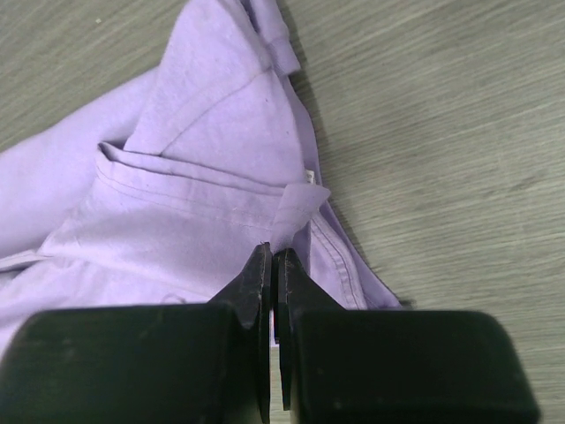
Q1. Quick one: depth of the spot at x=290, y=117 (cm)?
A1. 19.7

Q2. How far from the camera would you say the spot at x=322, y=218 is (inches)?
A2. 7.9

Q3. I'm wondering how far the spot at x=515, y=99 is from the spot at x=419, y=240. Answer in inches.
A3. 3.5

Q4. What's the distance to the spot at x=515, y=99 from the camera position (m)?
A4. 0.173

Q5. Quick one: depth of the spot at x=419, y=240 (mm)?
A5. 209

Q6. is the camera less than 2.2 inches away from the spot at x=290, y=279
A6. No

